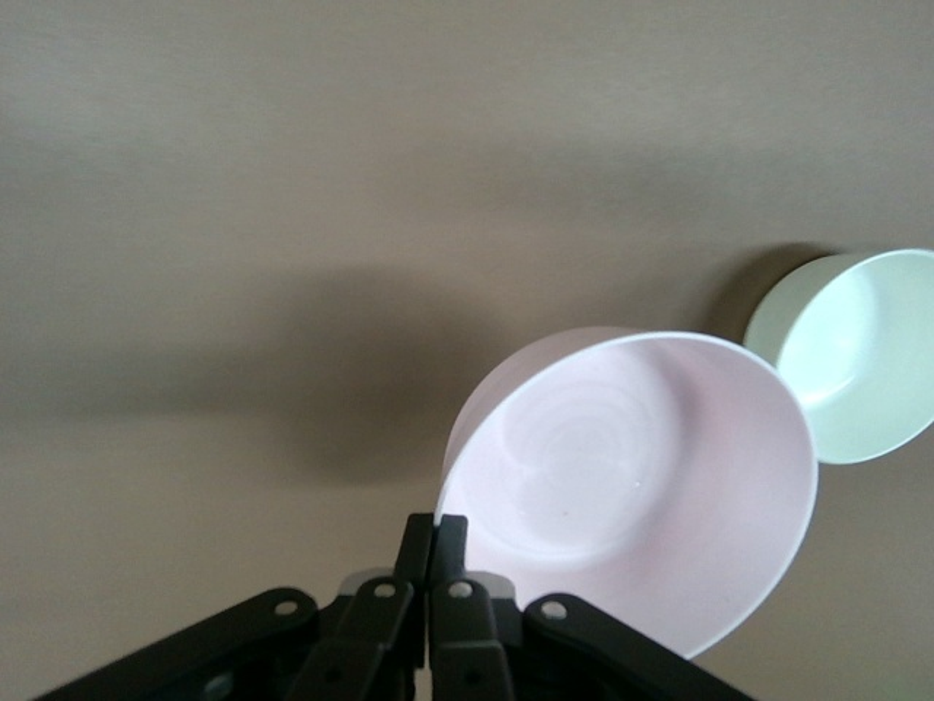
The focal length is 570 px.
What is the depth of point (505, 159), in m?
0.262
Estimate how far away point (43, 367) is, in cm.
25.9
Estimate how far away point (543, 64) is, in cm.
25.1
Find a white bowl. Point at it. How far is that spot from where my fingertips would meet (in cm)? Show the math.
Where the fingertips would meet: at (436, 570), depth ≈ 16.4 cm
White bowl: at (844, 327), depth ≈ 31.2 cm
Ahead = object depth − fingertip depth = 31.2 − 16.4 = 14.8 cm
Right of the fingertips ≈ 21.8 cm
Down from the fingertips ≈ -7.8 cm
Straight-line distance = √(ahead² + right² + down²) = √(14.8² + 21.8² + (-7.8)²) = 27.5 cm
